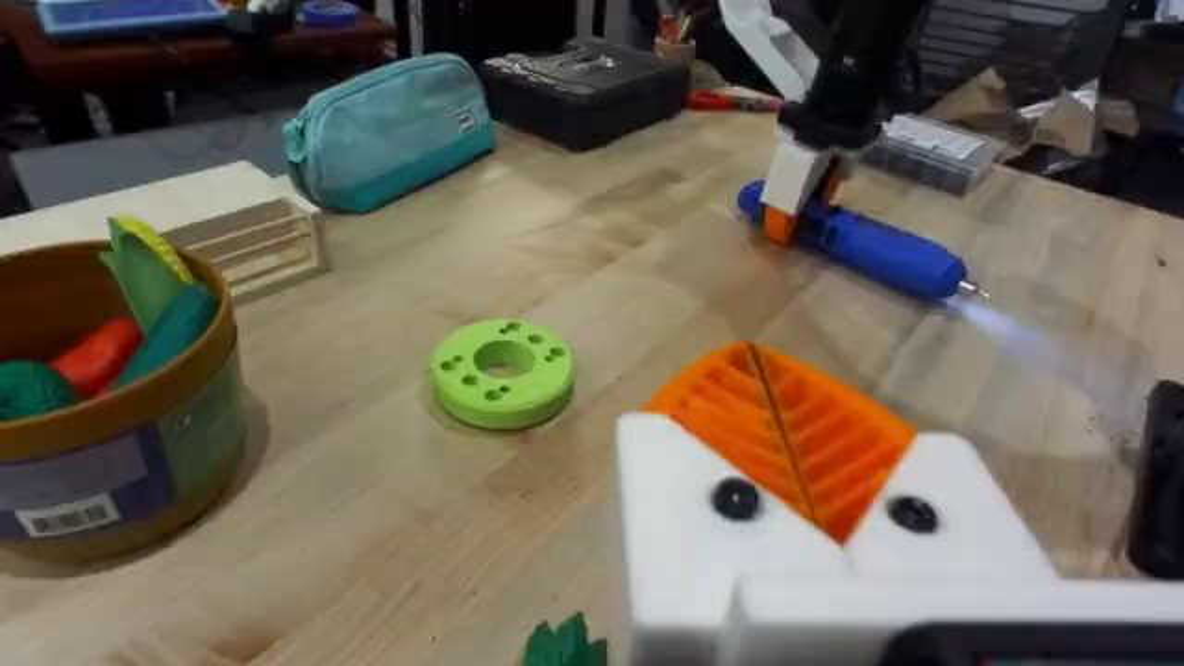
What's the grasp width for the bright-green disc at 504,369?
Just about 8.5 cm.

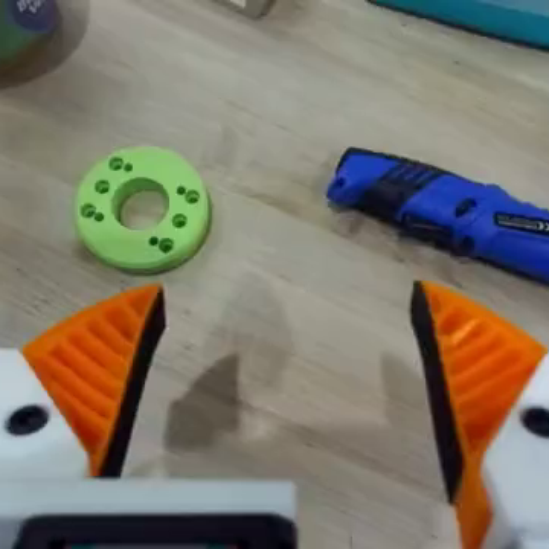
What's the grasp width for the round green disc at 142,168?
Just about 8.8 cm.

